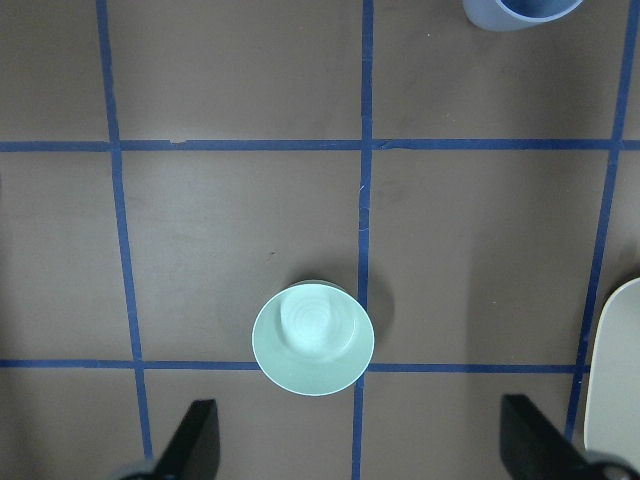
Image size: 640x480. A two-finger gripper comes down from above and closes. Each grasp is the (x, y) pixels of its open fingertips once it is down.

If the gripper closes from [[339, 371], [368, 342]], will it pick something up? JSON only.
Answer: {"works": false, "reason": "too_narrow"}

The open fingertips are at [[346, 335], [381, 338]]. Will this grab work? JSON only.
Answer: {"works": true}

